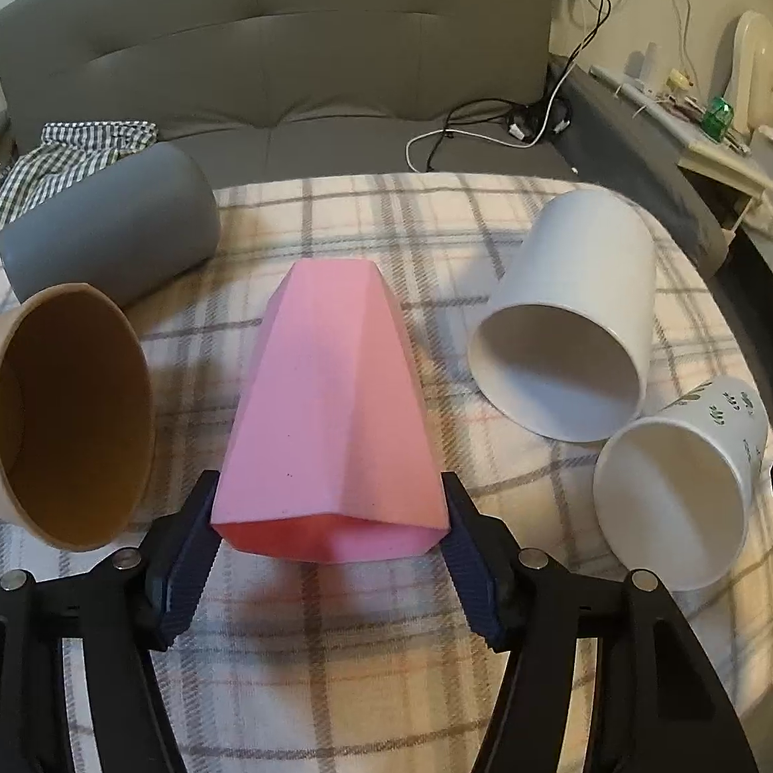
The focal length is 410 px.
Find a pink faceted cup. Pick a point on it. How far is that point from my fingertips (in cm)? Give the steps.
Where the fingertips would meet: pixel (327, 481), depth ≈ 13.1 cm
Pink faceted cup: pixel (333, 412), depth ≈ 10.0 cm
Forward = object depth − fingertip depth = 10.0 − 13.1 = -3.1 cm
Right of the fingertips ≈ 0.1 cm
Down from the fingertips ≈ -2.6 cm
Straight-line distance = √(forward² + right² + down²) = √((-3.1)² + 0.1² + (-2.6)²) = 4.0 cm
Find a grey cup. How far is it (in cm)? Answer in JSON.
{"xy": [111, 240], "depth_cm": 15.1}
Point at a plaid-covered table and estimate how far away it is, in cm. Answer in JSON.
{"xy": [343, 685], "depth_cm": 11.1}
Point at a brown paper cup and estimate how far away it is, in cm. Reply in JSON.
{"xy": [32, 419], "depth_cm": 15.7}
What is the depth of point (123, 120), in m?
0.616
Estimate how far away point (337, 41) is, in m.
0.552
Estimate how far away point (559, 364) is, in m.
0.162
